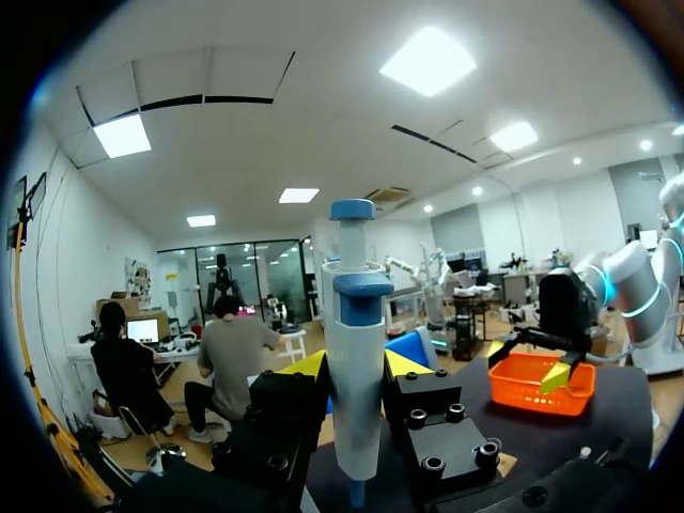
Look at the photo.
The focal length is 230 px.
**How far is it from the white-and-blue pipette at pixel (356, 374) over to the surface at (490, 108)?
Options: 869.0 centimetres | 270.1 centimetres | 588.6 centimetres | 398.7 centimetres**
270.1 centimetres

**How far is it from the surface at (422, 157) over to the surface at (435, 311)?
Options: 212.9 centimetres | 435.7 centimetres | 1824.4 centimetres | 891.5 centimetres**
212.9 centimetres

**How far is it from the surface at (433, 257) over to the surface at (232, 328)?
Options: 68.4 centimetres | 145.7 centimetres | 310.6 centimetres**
310.6 centimetres

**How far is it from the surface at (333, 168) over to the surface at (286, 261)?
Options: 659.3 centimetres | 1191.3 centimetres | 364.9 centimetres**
364.9 centimetres

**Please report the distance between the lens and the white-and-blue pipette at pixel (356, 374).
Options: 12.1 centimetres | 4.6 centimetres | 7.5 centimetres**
7.5 centimetres

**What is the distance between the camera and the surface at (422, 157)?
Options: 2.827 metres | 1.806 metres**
2.827 metres

